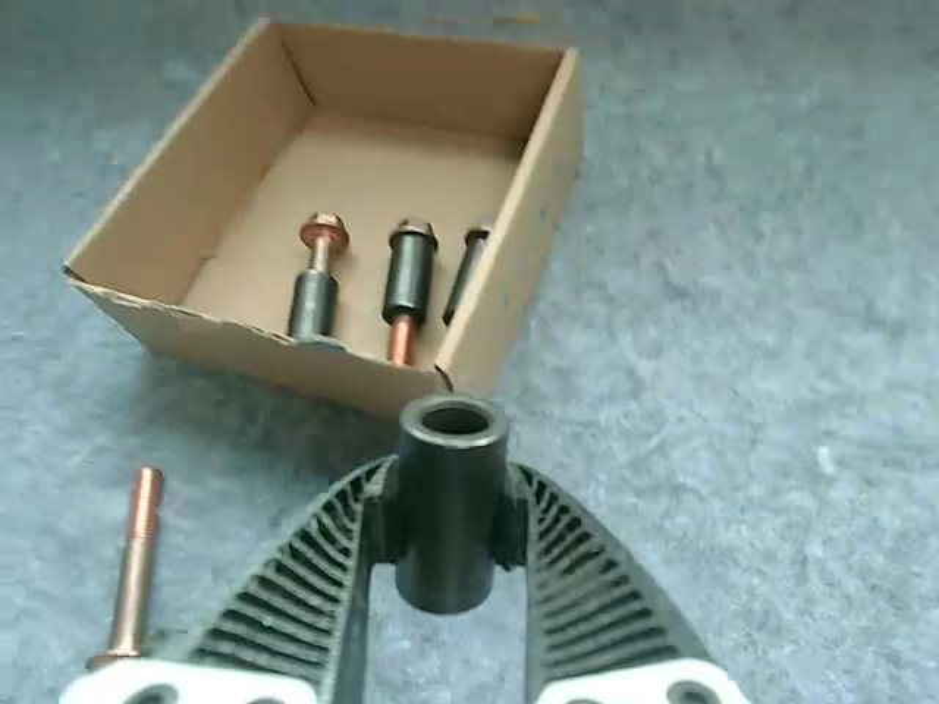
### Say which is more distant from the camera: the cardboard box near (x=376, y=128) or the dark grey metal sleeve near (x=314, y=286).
cardboard box

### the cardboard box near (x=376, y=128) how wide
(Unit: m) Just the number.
0.162

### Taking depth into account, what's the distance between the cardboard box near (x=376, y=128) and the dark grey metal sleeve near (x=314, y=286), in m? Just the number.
0.111

